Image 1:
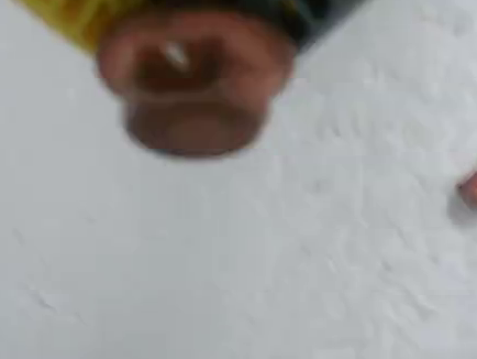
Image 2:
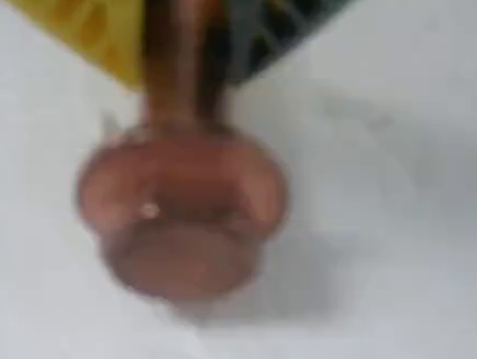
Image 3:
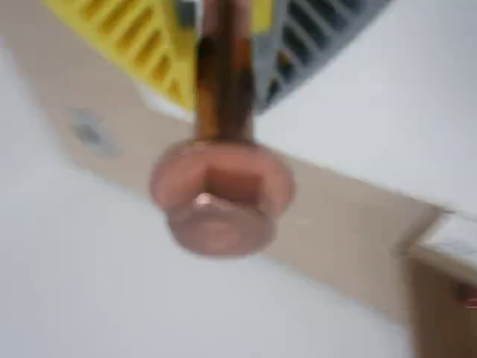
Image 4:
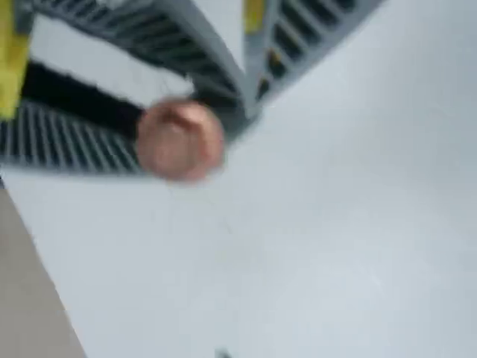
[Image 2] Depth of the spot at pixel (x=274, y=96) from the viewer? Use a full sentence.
The distance between the camera and the spot at pixel (x=274, y=96) comes out to 0.125 metres.
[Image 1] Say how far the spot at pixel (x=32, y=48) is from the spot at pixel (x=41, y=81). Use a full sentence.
A straight line from the spot at pixel (x=32, y=48) to the spot at pixel (x=41, y=81) would be 0.018 metres long.
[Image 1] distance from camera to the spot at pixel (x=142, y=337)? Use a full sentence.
The spot at pixel (x=142, y=337) appears at a camera distance of 0.273 metres.
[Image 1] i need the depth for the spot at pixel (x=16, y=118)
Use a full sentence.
The z-distance from the camera to the spot at pixel (x=16, y=118) is 0.258 metres.
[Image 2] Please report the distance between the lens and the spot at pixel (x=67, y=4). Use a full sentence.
The range from the camera to the spot at pixel (x=67, y=4) is 0.084 metres.
